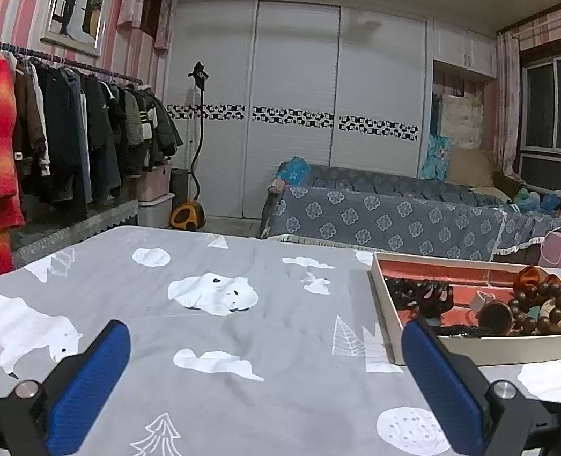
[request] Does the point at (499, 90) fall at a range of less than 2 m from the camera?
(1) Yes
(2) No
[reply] 2
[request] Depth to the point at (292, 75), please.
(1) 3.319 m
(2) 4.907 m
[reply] 1
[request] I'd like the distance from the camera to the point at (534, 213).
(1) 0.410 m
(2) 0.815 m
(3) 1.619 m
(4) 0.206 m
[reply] 3
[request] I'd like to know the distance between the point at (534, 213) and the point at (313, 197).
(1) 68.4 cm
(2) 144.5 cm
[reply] 2
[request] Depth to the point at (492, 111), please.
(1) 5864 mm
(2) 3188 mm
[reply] 2
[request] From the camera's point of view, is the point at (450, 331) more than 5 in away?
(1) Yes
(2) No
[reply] 1
